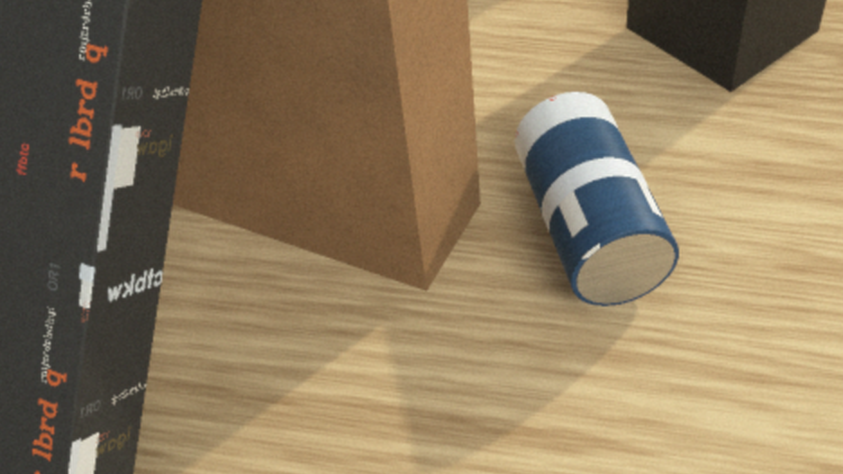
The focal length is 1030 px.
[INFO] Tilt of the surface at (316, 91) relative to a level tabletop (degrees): 90
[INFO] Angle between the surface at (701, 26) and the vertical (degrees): 0
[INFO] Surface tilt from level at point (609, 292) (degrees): 90
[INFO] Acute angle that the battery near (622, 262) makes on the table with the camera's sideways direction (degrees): 78
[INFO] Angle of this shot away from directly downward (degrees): 41
